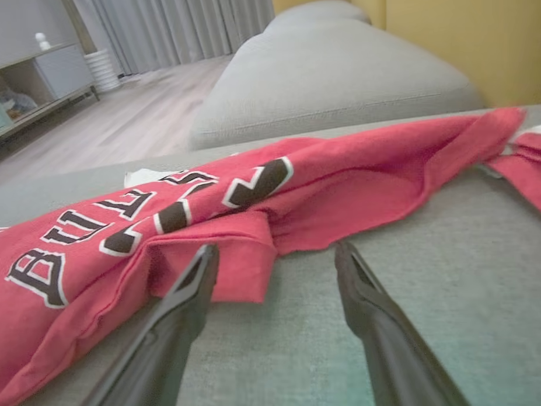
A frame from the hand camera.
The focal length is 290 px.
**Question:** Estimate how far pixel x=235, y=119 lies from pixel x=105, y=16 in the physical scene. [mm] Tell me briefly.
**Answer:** distance from pixel x=105, y=16 to pixel x=235, y=119 is roughly 3777mm

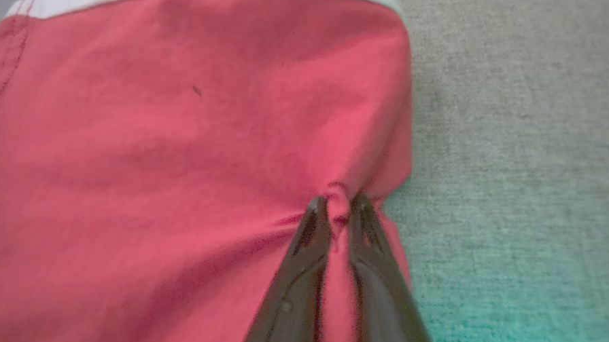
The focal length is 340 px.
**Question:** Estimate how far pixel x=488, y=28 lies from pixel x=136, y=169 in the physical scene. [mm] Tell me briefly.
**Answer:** distance from pixel x=136, y=169 to pixel x=488, y=28 is roughly 139mm

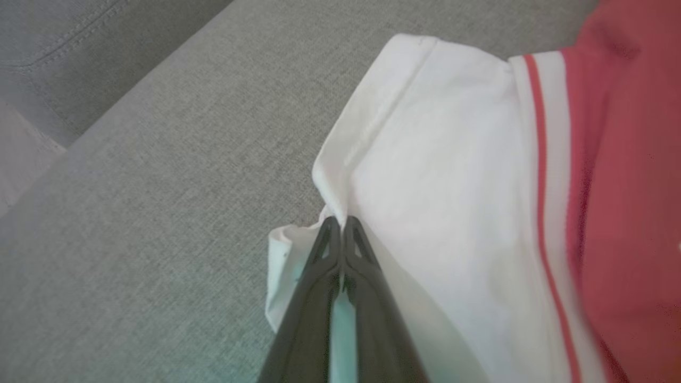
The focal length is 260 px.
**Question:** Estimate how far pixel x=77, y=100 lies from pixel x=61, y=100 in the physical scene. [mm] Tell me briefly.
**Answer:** distance from pixel x=61, y=100 to pixel x=77, y=100 is roughly 12mm

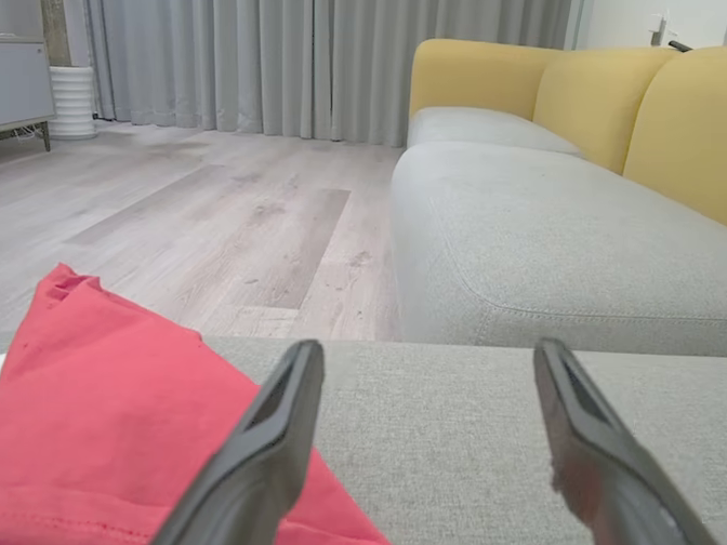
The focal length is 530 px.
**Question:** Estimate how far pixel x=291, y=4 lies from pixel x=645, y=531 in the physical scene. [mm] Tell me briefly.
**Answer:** distance from pixel x=645, y=531 to pixel x=291, y=4 is roughly 3750mm

